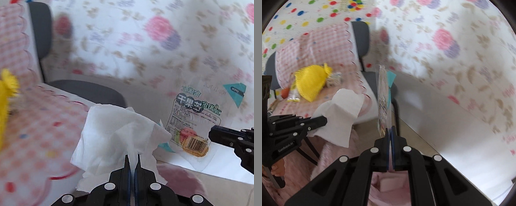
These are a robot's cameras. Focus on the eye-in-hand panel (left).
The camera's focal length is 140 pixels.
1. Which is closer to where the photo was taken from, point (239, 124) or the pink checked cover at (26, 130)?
the pink checked cover at (26, 130)
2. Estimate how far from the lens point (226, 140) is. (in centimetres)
13.0 centimeters
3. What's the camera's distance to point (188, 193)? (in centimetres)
35.7 centimeters
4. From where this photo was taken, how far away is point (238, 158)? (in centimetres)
55.1 centimeters
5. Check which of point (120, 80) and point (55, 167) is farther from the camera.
point (120, 80)
